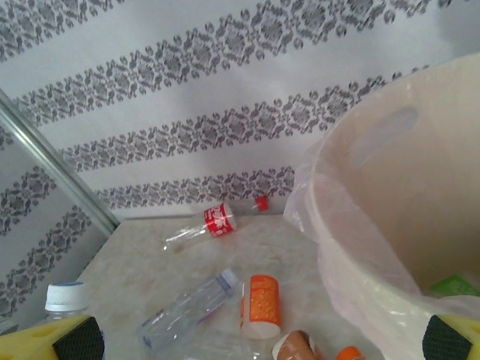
A gripper closing on the red label at (215,215) needs an opening of about 0.05 m.
In camera coordinates, the red label at (215,215) has a depth of 0.67 m.
